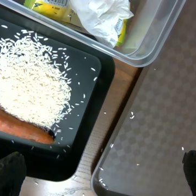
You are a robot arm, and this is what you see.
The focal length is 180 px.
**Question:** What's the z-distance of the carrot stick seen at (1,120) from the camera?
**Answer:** 22.7 centimetres

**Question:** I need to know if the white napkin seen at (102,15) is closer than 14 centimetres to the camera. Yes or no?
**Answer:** no

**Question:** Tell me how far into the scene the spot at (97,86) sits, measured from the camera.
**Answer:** 25.4 centimetres

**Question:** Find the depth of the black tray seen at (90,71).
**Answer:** 25.0 centimetres

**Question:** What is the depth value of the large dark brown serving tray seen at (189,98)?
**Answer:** 28.5 centimetres

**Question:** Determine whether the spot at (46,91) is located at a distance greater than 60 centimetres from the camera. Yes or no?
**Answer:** no

